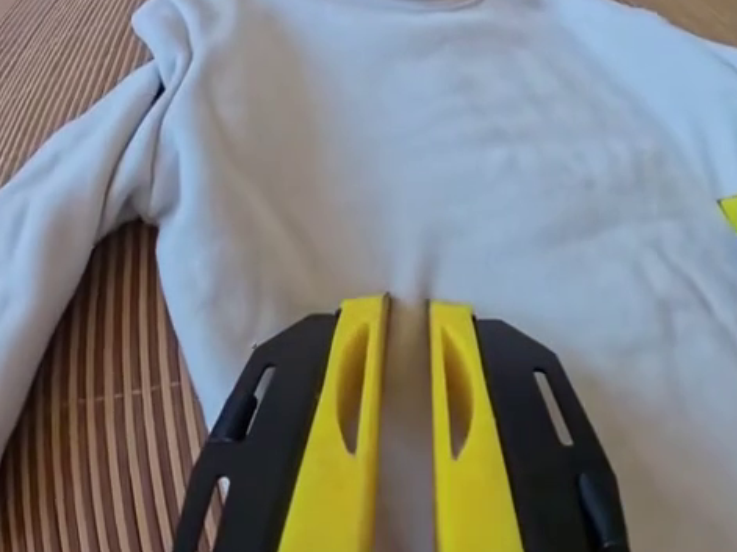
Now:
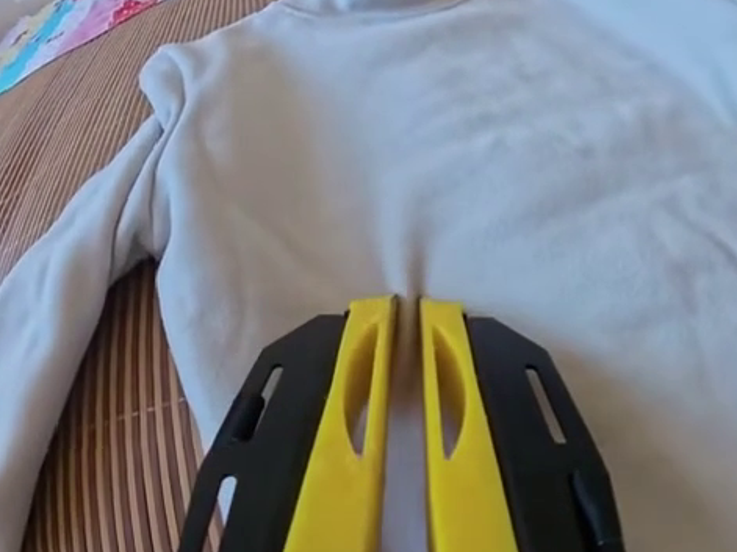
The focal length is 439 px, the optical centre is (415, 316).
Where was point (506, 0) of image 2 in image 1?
[509, 13]
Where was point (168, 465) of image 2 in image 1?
[158, 455]
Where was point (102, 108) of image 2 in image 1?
[76, 44]
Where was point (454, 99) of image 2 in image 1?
[466, 107]
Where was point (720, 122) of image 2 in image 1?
[699, 174]
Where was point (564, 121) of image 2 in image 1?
[566, 149]
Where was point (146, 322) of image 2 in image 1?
[131, 293]
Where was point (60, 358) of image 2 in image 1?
[29, 323]
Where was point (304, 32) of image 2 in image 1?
[313, 4]
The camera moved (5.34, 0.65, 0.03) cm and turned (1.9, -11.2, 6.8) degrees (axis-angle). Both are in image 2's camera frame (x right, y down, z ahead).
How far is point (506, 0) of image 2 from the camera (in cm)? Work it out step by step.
Same point in image 1: (509, 13)
Lens distortion: too large to triangulate
Depth by eye: about 42.7 cm
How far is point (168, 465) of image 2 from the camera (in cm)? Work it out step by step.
Same point in image 1: (158, 455)
Lens distortion: too large to triangulate
Depth by eye: about 19.4 cm
